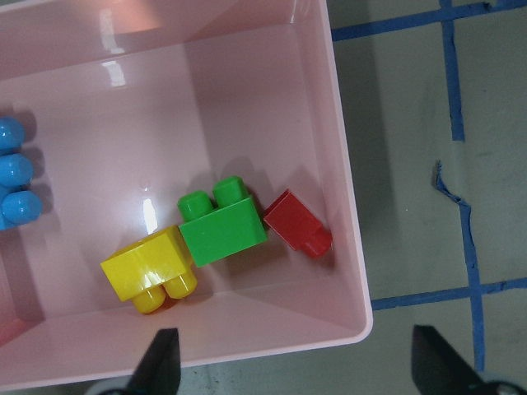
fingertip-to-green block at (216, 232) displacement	Left: 5.1 cm, then up: 1.3 cm, then forward: 15.2 cm.
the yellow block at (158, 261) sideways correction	Left: 10.0 cm.
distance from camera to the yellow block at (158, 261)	31.6 cm.
